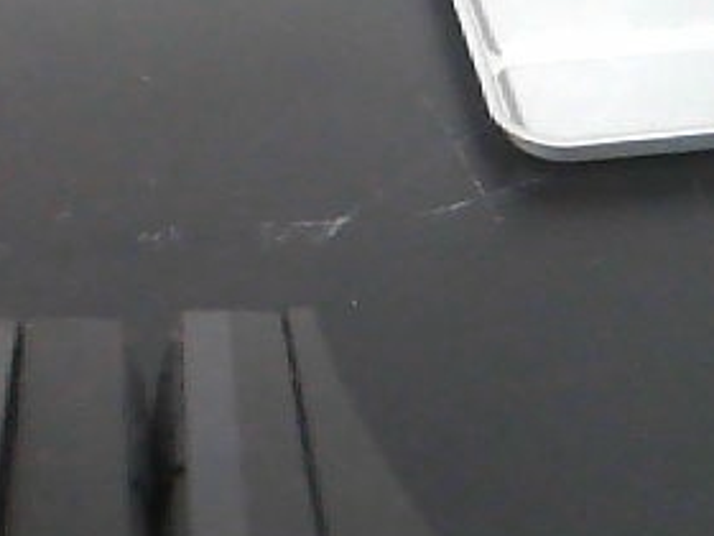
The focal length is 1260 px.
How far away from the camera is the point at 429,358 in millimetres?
295

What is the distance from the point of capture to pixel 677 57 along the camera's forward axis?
0.368 meters

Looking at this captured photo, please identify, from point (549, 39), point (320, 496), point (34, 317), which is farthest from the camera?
point (549, 39)

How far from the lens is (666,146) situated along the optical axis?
335 millimetres

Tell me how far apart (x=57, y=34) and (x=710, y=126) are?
0.196m

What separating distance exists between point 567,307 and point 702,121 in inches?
3.02

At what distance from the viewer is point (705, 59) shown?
14.43 inches

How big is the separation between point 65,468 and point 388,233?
0.233m

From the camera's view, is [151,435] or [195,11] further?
[195,11]

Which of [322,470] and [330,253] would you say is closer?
[322,470]

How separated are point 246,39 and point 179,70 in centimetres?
2.5

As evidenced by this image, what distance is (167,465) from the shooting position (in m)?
0.097

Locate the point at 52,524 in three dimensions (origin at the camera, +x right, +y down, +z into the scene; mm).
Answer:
(-21, 18, 89)

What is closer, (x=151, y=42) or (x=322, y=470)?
(x=322, y=470)

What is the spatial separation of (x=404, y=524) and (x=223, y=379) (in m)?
0.020

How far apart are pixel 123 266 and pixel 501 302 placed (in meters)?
0.092

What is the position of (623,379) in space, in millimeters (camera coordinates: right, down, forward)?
(56, 23, 290)

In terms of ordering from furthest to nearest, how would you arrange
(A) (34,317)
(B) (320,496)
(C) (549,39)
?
(C) (549,39), (A) (34,317), (B) (320,496)

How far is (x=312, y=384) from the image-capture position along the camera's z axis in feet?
0.340

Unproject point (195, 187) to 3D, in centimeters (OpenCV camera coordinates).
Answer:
(-4.3, -2.1, 33.8)

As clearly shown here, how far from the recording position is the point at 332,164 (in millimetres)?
343

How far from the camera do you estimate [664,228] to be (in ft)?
1.053

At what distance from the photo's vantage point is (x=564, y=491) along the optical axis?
271 mm
